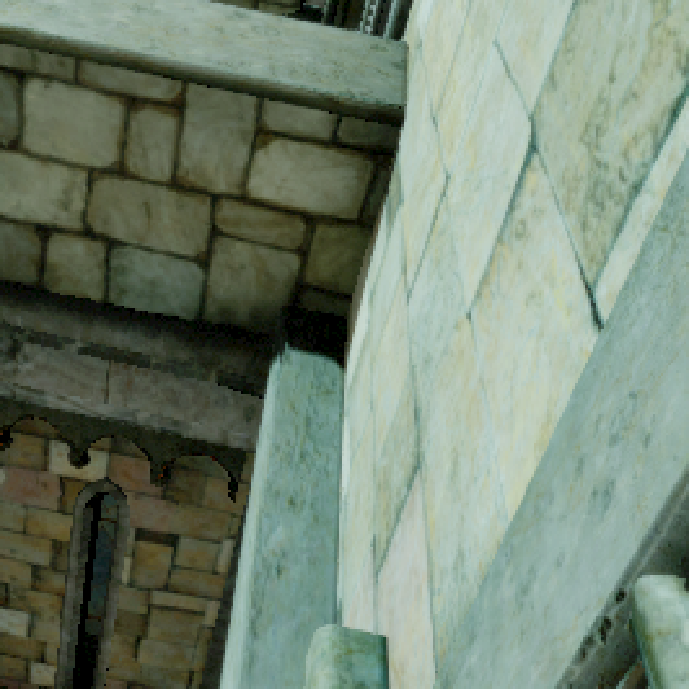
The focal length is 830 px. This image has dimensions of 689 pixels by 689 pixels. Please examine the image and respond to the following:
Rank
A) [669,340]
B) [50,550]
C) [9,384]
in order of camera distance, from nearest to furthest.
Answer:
[669,340], [9,384], [50,550]

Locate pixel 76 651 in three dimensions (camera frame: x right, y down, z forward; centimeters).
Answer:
(-209, 225, 684)

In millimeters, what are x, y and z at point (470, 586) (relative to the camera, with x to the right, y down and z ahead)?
(223, 426, 1716)

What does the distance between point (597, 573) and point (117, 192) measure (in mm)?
3344

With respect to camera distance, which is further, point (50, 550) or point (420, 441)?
point (50, 550)

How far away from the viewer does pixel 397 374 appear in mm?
2762

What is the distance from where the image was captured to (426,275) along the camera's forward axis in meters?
2.58

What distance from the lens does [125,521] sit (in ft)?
19.0

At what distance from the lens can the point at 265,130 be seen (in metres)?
3.71

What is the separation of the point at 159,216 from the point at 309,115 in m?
0.94

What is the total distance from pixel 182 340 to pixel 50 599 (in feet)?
9.91

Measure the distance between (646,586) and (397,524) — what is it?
4.76 ft

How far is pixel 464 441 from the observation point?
6.22 ft

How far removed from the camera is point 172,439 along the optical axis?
5242mm

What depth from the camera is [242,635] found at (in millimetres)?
2959

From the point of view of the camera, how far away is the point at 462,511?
1.84m

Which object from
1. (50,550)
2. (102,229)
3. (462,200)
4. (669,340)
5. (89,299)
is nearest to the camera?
(669,340)

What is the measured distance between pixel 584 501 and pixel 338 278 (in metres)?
3.16

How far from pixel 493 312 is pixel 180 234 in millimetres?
2552

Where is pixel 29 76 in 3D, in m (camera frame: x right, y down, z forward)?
(-1.46, -1.23, 3.56)

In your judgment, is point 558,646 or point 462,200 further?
point 462,200

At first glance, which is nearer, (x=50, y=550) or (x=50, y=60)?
(x=50, y=60)

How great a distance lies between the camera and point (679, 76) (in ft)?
3.73
